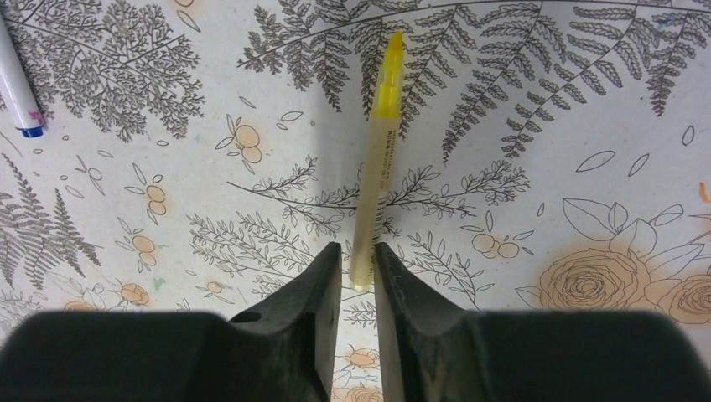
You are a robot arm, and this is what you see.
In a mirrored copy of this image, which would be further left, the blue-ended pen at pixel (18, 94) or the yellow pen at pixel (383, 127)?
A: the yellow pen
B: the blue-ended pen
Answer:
A
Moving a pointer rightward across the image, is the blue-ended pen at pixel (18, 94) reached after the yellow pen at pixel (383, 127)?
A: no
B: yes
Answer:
A
